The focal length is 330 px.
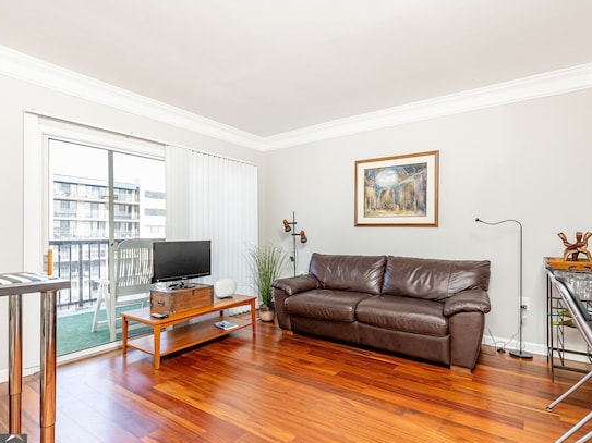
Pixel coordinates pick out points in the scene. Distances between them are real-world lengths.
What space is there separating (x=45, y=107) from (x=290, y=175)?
9.28 feet

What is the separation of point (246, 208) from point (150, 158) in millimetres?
1425

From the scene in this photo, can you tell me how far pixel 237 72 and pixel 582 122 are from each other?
122 inches

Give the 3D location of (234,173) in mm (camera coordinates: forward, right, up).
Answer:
(4555, -822, 648)

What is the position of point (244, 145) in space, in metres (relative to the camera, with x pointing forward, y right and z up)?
(4.80, -0.73, 1.09)

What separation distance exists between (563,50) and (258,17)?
7.79 feet

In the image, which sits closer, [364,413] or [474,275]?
[364,413]

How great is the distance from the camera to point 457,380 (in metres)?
2.53

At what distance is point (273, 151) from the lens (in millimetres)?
5032

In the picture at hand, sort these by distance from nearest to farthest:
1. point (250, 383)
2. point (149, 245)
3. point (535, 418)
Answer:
point (535, 418) < point (250, 383) < point (149, 245)

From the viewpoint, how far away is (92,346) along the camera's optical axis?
325cm

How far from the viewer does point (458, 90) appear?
3.35m

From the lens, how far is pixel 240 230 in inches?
181

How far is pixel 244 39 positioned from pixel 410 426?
282 cm

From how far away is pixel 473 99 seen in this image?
337 centimetres

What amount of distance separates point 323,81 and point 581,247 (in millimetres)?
2572

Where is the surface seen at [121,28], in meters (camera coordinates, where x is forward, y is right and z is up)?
(2.37, -1.21, 1.34)

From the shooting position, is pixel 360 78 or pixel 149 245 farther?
pixel 149 245

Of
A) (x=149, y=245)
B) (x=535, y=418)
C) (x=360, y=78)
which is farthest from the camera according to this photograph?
(x=149, y=245)

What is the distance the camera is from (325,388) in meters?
2.44

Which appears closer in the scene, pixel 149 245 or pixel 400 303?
pixel 400 303

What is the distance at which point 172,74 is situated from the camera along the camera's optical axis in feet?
9.92

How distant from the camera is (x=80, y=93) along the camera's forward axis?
309 centimetres
